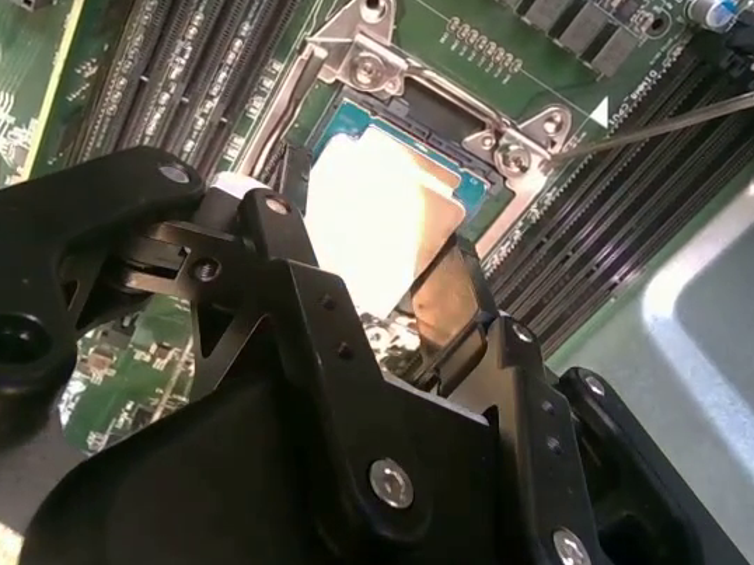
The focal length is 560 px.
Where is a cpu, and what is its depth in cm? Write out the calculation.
Location: (365, 223)
Endpoints: (317, 152), (434, 254)
Size in the image = √((434 − 317)² + (254 − 152)²) = 155 px
Physical size ≈ 4.2 cm
Depth = focal length × physical size / size in the image = 560 × 4.2 / 155 = 15.2 cm
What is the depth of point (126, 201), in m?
0.089
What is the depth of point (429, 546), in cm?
6.5
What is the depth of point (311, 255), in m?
0.105
